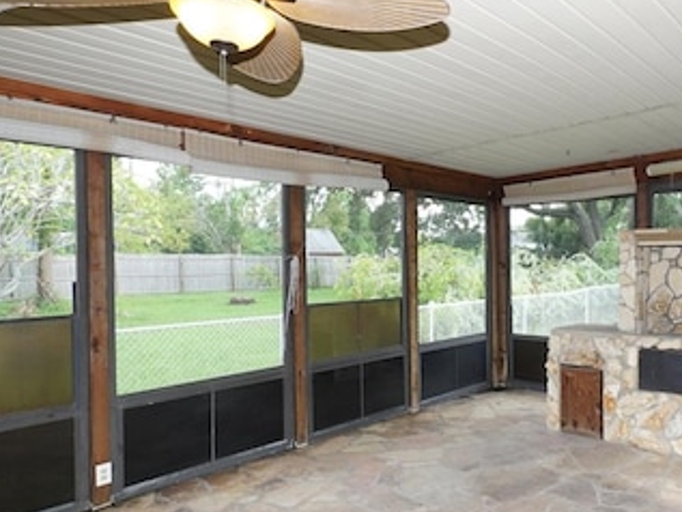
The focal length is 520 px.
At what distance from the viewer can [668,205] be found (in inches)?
186

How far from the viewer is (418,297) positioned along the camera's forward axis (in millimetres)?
5609

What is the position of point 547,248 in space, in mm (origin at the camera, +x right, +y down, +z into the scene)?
(2580, -93, 6034)

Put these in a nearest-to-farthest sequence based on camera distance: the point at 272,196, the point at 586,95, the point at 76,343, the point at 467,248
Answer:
1. the point at 586,95
2. the point at 76,343
3. the point at 272,196
4. the point at 467,248

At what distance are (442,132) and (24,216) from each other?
281 cm

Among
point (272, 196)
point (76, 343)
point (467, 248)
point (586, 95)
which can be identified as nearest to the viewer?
point (586, 95)

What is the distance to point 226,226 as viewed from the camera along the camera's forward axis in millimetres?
4481

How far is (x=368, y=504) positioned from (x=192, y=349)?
179 centimetres

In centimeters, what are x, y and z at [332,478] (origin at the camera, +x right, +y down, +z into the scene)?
(-1, 162, 388)

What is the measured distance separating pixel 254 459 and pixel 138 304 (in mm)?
1518

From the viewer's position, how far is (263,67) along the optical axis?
7.47ft

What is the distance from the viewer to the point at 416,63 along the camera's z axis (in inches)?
110

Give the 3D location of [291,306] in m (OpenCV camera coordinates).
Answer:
(-0.36, 0.44, 4.71)

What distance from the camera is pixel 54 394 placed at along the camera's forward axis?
3783mm

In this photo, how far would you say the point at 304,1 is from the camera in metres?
1.64

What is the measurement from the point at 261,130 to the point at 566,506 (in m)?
3.57

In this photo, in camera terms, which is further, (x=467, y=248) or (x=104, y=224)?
(x=467, y=248)

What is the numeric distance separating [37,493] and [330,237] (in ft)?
8.74

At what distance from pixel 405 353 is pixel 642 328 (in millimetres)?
2414

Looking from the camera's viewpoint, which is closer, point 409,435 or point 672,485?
point 672,485

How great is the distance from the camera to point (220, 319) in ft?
14.6

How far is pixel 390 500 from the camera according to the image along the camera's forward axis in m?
3.40

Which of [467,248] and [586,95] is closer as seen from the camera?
[586,95]
